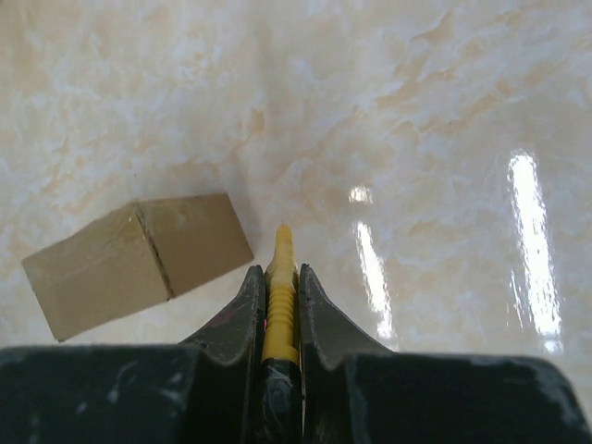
Q1. Which would the camera see as farther away: the surface at [259, 321] or the surface at [350, 314]?
A1. the surface at [350, 314]

Q2. how far away is the surface at [371, 37] from the camera in this shot
Measure in centimetres.
A2. 24.7 centimeters

Q3. How much distance separates the camera from the surface at [274, 106]? Measure in centimetres.
A3. 27.8 centimeters

Q4. Out of the surface at [286, 263] and the surface at [548, 114], which is closer in?
A4. the surface at [286, 263]

Q5. Is the surface at [381, 59] less than 50 centimeters out from the lens?
A5. yes

